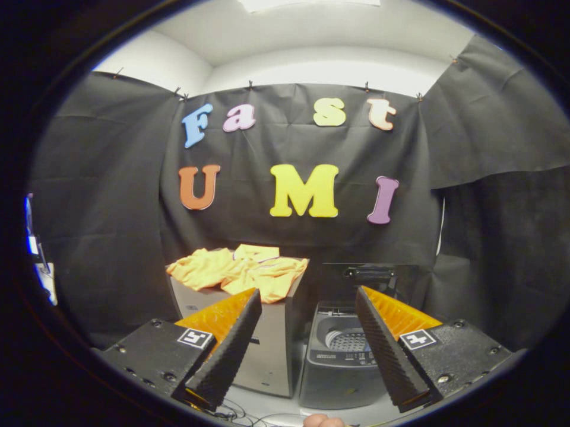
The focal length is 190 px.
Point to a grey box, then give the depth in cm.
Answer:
[268, 350], 41.8 cm

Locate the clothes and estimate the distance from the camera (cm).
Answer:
(238,271), 47.5 cm

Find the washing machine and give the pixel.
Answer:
[341, 363]

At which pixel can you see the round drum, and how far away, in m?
(348, 340), 0.453 m

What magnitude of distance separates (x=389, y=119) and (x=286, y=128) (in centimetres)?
61.4

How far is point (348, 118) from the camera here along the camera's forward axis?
922 millimetres

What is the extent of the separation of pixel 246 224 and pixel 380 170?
31.84 inches

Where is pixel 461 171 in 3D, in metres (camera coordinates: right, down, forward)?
(0.775, -0.232, 0.558)

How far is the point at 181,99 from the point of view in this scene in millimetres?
1070

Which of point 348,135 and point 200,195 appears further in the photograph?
point 200,195

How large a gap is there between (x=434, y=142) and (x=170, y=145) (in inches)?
66.57

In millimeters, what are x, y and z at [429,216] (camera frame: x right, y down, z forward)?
(774, 13, 818)

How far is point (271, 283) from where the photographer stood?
0.432m

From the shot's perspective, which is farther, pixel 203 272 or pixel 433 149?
pixel 433 149

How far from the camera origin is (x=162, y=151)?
107.7cm

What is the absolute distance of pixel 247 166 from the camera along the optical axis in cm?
103.3

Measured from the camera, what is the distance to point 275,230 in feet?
3.385

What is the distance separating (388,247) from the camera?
92.4 cm

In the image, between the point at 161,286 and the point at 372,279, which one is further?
the point at 161,286

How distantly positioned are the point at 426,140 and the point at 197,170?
1.408m

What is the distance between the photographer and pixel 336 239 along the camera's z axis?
38.48 inches
